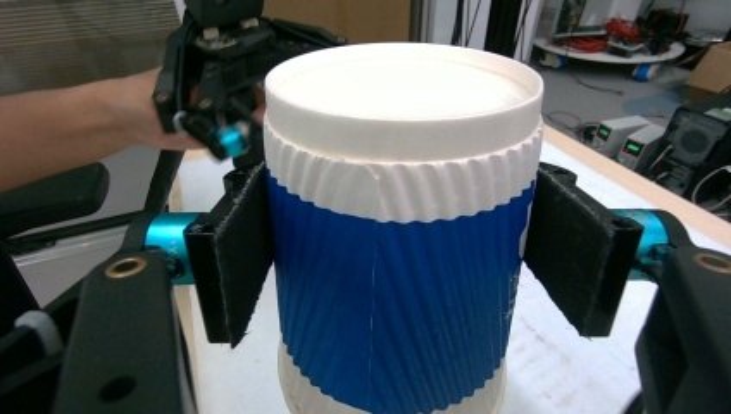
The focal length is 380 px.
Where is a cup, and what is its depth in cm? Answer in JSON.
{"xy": [399, 242], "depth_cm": 7.0}
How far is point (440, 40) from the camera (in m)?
2.01
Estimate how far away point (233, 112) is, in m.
0.19
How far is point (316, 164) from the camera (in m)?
0.07
